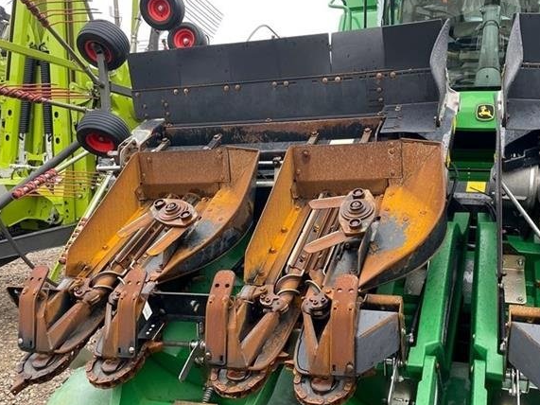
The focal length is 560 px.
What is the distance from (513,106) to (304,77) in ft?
3.29

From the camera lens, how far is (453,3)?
352cm

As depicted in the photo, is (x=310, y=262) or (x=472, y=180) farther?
(x=472, y=180)

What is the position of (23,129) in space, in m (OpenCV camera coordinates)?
(-2.13, -0.63, 5.05)

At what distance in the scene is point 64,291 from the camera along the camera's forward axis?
7.09ft

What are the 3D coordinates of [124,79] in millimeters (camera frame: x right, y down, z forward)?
(-1442, -1218, 5746)

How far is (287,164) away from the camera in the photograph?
94.7 inches

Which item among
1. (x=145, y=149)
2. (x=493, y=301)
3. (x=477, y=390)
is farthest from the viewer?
(x=145, y=149)

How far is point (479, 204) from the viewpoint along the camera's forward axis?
7.78 feet

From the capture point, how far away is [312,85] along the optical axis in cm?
281

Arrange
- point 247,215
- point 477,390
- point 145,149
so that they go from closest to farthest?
point 477,390 < point 247,215 < point 145,149

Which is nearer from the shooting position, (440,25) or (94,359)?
(94,359)

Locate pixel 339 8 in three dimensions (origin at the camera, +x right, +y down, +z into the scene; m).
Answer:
(0.58, -1.64, 4.73)

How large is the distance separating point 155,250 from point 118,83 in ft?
12.4

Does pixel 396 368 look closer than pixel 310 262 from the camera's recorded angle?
Yes

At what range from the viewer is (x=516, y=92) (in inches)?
96.9

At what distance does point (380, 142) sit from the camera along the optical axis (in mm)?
2330

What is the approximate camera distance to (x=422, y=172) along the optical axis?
2.21m

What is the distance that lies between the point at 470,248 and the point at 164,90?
5.98 feet

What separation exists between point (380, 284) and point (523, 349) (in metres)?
0.53

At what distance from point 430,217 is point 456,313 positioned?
19.1 inches

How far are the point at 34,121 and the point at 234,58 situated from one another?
9.30 ft

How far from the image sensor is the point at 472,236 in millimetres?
2823
